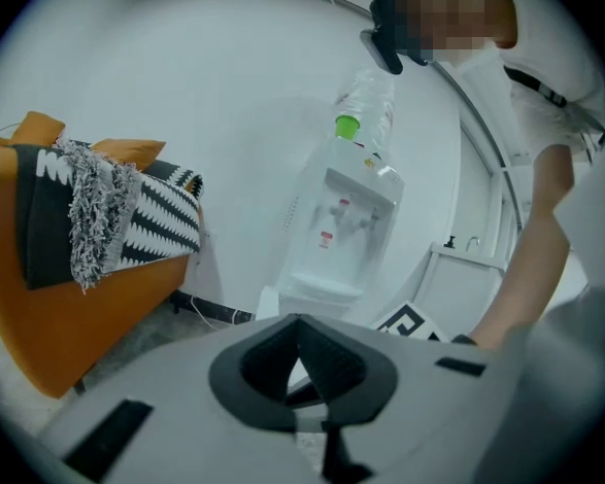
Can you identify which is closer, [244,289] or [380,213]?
[380,213]

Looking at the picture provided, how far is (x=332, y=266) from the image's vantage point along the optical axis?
17.50 inches

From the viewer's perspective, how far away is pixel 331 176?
382mm

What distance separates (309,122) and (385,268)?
89.1cm

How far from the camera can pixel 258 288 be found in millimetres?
700

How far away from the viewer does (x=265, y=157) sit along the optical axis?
62.0 cm

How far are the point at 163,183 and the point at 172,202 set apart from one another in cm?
5.4

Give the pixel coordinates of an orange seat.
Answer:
(64,314)

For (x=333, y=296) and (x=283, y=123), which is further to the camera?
(x=283, y=123)

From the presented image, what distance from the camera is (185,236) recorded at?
15.81 inches

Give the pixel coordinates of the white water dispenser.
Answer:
(347,222)

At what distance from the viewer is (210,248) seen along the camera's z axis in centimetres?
62.9

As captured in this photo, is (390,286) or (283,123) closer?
(283,123)

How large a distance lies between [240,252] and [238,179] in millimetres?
321

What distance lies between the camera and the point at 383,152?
48.9 cm

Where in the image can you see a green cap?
[347, 128]

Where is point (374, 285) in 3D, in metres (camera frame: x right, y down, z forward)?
(0.421, 0.257, 0.846)

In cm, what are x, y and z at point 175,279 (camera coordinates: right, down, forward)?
(-51.0, 15.4, 51.4)

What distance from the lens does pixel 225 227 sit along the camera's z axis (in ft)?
2.063

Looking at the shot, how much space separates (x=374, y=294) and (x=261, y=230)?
73.5cm
